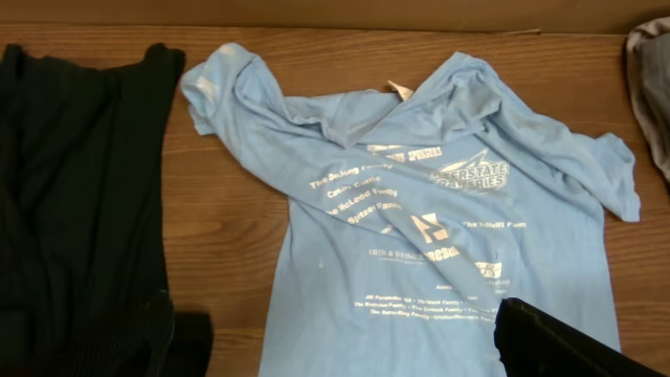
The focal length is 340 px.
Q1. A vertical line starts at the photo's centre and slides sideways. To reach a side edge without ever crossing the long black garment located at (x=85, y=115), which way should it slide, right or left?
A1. right

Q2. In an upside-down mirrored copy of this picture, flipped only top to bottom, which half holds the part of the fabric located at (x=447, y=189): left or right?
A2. right

